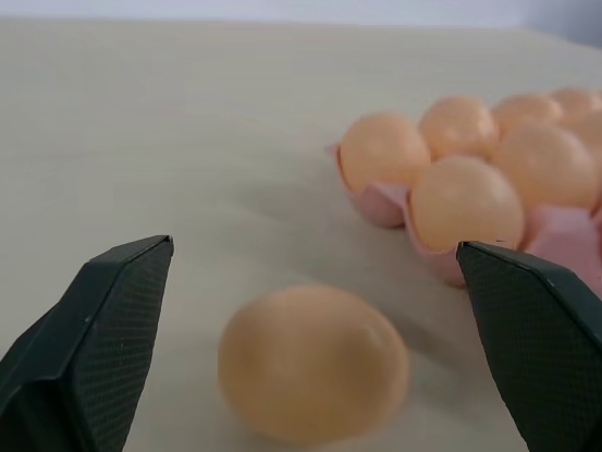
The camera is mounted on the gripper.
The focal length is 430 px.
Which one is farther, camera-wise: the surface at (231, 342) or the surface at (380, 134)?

The surface at (380, 134).

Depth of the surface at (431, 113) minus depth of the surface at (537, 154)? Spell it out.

Four centimetres.

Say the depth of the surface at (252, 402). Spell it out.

Ten centimetres.

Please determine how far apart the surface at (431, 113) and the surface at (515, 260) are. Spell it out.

Fourteen centimetres.

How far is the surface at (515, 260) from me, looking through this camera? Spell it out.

Eight centimetres.

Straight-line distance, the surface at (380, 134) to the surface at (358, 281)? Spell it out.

Six centimetres.

